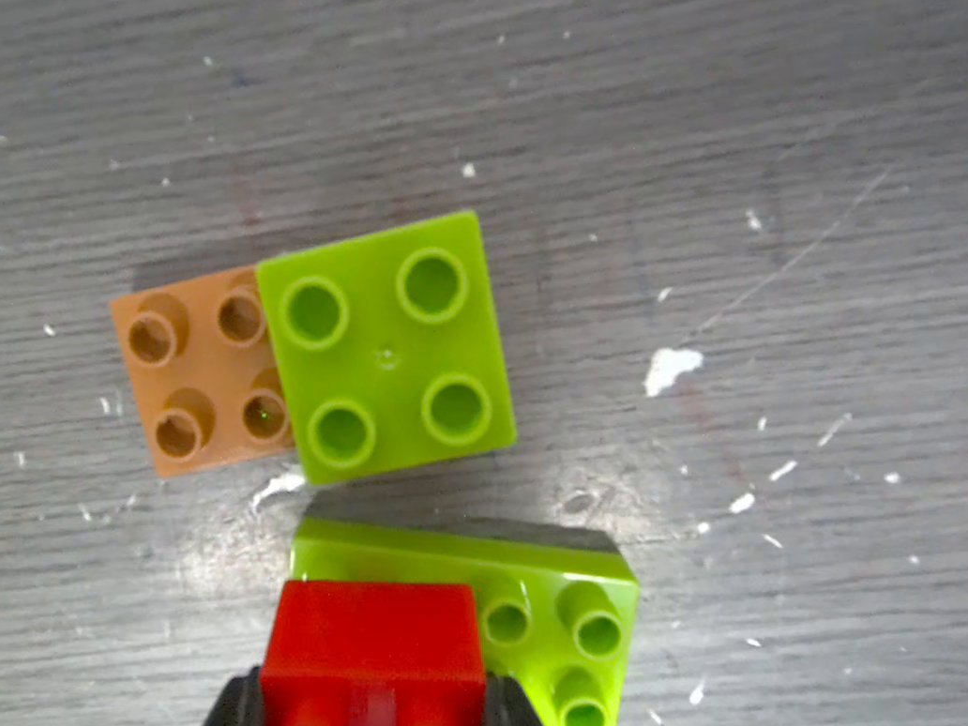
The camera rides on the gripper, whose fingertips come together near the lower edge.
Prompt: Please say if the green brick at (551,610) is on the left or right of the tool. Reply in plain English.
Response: With the gripper as reference, the green brick at (551,610) sits to the right.

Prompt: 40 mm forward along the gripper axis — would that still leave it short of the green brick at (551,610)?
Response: no

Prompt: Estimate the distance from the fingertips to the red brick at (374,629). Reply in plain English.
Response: From the end effector fingertips to the red brick at (374,629) it is 12 mm.

